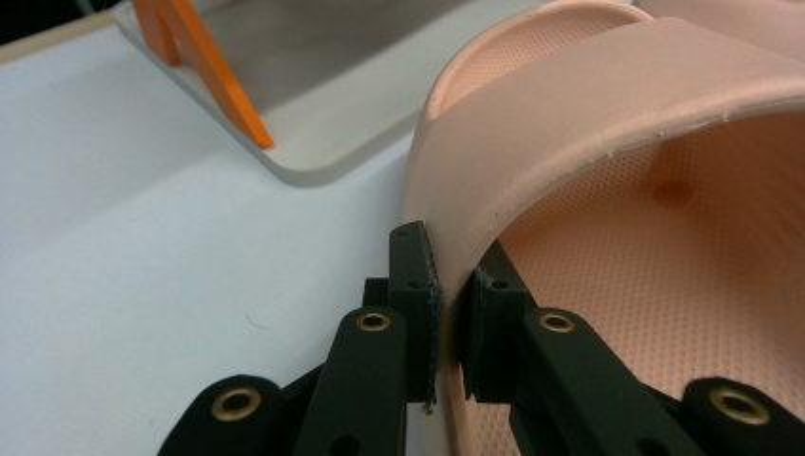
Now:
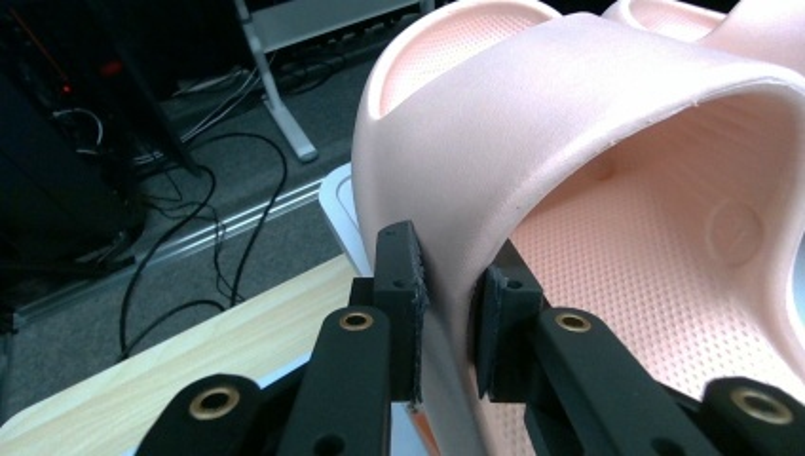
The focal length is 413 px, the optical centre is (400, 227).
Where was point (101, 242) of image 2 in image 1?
out of view
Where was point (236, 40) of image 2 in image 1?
out of view
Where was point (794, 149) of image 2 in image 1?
out of view
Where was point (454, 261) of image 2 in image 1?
moved
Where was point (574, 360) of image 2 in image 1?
on the gripper
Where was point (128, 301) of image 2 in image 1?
out of view
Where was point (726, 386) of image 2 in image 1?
on the gripper
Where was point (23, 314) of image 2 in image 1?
out of view
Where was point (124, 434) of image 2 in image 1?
out of view
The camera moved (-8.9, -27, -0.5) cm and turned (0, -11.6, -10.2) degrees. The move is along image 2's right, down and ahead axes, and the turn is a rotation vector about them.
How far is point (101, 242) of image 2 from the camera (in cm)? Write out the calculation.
Same point in image 1: out of view, so can't triangulate
Estimated depth ≈ 128.8 cm
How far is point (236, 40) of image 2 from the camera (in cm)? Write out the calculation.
Same point in image 1: out of view, so can't triangulate
Estimated depth ≈ 188.6 cm
